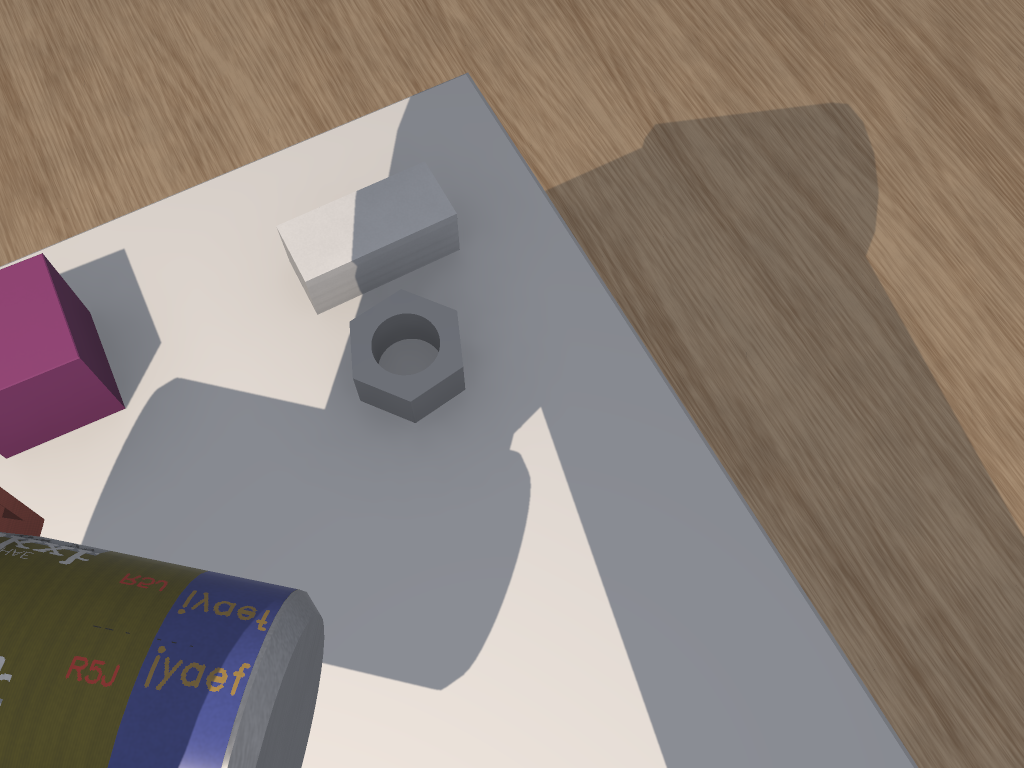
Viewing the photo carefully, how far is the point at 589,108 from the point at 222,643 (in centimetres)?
126.9

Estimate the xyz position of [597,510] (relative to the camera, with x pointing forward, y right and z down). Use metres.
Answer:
(0.356, 0.030, 0.044)

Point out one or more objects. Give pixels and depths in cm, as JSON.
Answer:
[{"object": "block", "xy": [370, 237], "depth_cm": 37.1}]

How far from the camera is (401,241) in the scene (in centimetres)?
37.2

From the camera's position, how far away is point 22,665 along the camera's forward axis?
0.178 metres

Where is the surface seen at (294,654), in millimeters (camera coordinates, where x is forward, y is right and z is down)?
(194, -41, 51)

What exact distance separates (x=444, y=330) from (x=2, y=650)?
204mm

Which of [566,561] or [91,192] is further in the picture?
[91,192]

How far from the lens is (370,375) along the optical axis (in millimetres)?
354

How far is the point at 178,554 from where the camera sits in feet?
1.146

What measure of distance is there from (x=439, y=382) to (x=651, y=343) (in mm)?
901

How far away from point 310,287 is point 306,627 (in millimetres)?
189

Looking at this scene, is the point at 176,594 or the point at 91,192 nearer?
the point at 176,594

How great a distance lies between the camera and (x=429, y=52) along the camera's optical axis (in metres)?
1.411

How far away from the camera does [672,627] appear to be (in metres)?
0.340

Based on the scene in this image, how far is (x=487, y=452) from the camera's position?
0.365 metres

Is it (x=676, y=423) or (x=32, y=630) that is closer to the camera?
(x=32, y=630)

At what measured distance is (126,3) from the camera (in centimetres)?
144.4
